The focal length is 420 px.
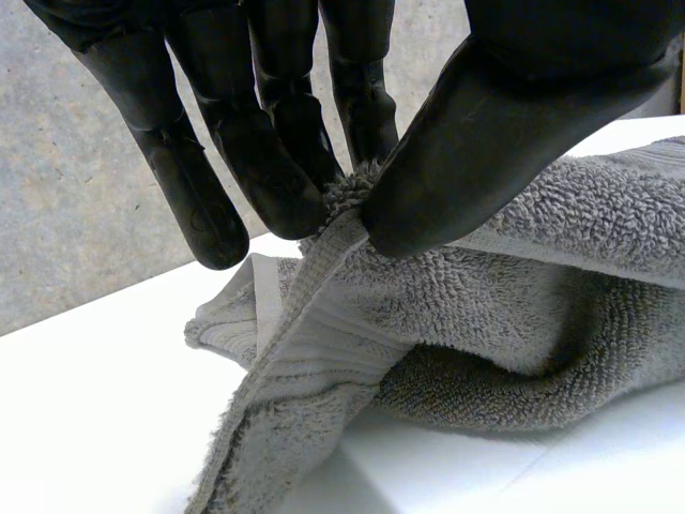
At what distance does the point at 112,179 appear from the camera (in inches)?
21.73

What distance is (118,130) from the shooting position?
0.54 m

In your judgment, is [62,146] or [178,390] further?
[62,146]

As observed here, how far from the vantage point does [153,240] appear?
1.939 feet

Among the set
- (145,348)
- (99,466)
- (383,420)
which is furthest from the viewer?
(145,348)

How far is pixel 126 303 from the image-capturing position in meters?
0.52

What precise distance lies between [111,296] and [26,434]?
28.3 cm

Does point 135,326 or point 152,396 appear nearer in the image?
point 152,396

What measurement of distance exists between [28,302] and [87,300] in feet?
0.21

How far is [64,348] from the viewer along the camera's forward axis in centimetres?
44.2

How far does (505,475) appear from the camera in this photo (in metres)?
0.18

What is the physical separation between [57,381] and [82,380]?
3.1 cm

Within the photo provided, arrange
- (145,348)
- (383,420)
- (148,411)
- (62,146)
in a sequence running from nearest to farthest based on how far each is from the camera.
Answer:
(383,420)
(148,411)
(145,348)
(62,146)

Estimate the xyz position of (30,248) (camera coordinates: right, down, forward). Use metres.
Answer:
(-0.394, -0.015, 0.523)

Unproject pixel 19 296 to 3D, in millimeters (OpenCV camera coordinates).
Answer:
(-410, 45, 528)

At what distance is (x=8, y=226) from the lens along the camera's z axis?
50.8 cm

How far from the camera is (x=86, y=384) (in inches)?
14.06

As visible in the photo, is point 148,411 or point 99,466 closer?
point 99,466

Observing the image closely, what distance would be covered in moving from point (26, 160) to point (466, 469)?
0.58 meters

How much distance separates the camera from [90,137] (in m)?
0.53

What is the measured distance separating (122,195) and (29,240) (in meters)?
0.12

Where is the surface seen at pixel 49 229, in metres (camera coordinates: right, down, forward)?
(-0.373, -0.039, 0.529)
